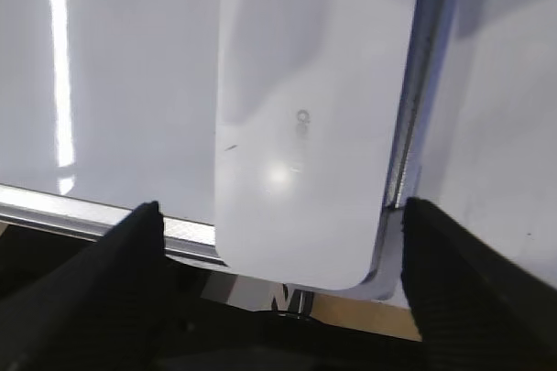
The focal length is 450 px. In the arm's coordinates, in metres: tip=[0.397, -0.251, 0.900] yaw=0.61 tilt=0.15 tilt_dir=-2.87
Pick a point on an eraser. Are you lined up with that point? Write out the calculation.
Eraser: at (315, 106)
Spot straight below the gripper: (294, 163)
Gap right in the image ≈ 0.008 m
Gap up in the image ≈ 0.021 m
Image right, in the arm's axes = (cos(yaw), sin(yaw)) = (cos(0.61), sin(0.61)) = (0.820, 0.573)
Image up, in the arm's axes = (-sin(yaw), cos(yaw)) = (-0.573, 0.820)
Move = gap right · image right + gap up · image up = 0.008 · (0.820, 0.573) + 0.021 · (-0.573, 0.820) = (-0.005, 0.022) m
New position = tip + move = (0.397, -0.251) + (-0.005, 0.022) = (0.392, -0.229) m
Length of the move = √((-0.005)² + 0.022²) = 0.023 m
Lined up (within 0.02 m)? 0.023 ≥ 0.02, so no
